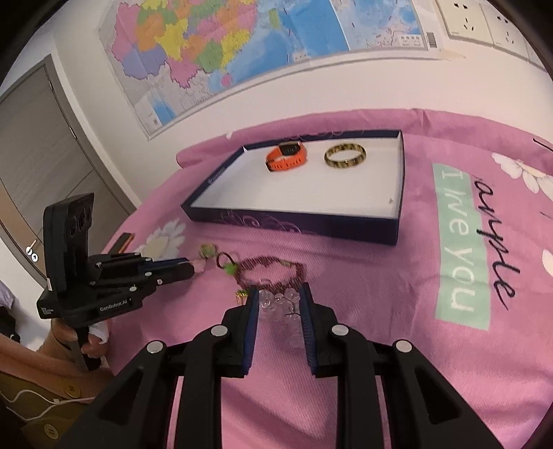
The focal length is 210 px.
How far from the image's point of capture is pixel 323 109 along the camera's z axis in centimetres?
34.2

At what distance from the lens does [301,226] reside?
20.2 centimetres

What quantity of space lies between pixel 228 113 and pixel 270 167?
0.257 m

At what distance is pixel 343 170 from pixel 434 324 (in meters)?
0.215

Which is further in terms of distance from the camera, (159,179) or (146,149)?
(159,179)

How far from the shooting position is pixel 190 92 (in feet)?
1.413

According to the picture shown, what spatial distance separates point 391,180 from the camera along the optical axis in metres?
0.216

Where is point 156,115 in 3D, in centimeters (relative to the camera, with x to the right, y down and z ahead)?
(-41.9, -42.5, 55.2)

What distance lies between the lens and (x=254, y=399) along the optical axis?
4.62 inches

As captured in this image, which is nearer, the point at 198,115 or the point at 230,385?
the point at 230,385

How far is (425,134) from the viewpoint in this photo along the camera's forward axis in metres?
0.253

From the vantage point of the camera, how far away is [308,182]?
26.9cm

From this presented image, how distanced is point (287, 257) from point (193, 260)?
0.385 ft

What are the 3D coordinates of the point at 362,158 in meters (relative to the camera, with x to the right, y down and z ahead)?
(0.114, -0.109, 0.254)

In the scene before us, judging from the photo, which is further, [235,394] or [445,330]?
[235,394]

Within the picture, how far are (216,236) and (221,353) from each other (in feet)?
0.695

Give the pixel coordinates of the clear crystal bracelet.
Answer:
(276, 304)

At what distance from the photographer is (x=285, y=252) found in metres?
0.204
